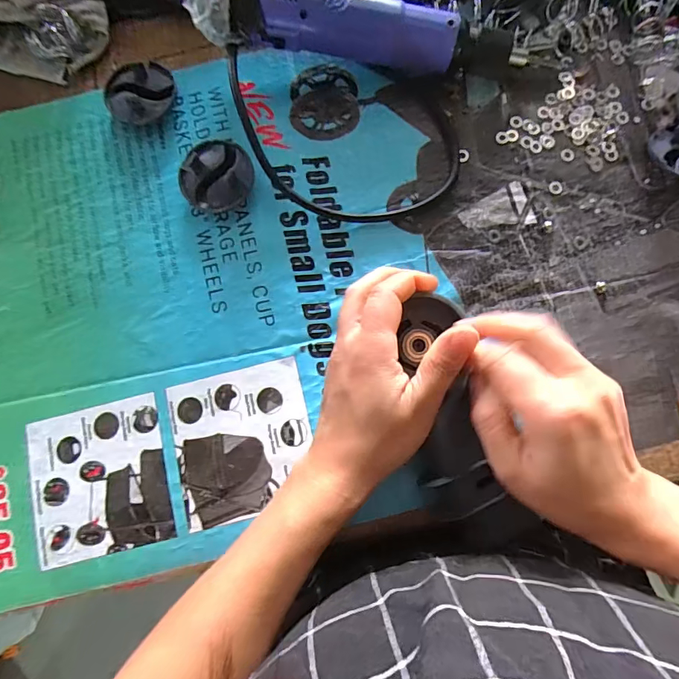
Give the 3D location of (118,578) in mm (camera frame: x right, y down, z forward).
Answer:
(-155, 168, 300)

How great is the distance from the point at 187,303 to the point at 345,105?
20.5 centimetres

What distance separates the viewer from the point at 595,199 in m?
0.332

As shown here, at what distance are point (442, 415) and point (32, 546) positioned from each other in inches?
12.02

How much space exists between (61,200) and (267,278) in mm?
184

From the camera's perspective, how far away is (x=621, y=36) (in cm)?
34.6

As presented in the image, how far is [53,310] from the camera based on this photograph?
0.330 meters

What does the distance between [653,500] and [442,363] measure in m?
0.124

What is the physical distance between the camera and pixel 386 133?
0.343m

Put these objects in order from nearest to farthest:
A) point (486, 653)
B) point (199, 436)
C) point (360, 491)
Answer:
point (486, 653) → point (360, 491) → point (199, 436)

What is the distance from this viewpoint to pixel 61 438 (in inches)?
12.58

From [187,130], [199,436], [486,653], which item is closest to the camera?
[486,653]

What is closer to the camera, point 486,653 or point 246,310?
point 486,653

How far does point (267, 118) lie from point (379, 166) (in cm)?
10.1

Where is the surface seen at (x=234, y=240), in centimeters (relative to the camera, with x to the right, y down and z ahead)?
(-8.2, -7.7, 33.3)

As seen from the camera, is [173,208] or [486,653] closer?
[486,653]

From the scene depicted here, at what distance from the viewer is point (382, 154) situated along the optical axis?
13.37 inches

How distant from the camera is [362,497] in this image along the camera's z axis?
24.5 centimetres

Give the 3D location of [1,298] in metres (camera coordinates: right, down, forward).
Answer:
(-0.269, -0.032, 0.339)

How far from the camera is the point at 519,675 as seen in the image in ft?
0.444

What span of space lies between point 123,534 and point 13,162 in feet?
1.027

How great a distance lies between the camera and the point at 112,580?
300mm

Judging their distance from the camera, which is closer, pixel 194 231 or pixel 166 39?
pixel 194 231
